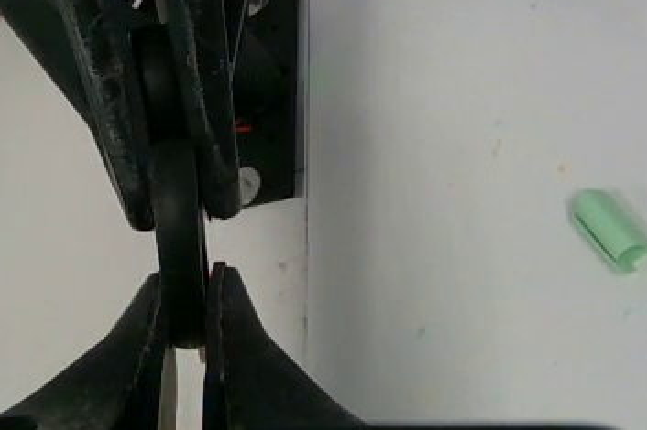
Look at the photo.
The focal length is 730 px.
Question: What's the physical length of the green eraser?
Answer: 42 millimetres.

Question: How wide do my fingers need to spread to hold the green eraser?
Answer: 24 millimetres.

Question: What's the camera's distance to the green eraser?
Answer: 365 millimetres.

